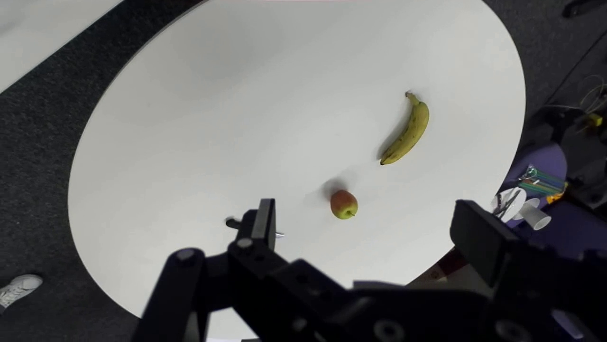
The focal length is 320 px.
> Does the left side of the frame lie nearer to the banana than the right side does?
no
> Turn the image upside down: which of the apple or the banana would now appear lower?
the banana
> In a left-right mirrored copy of this photo, which side shows the banana, right or left?
left
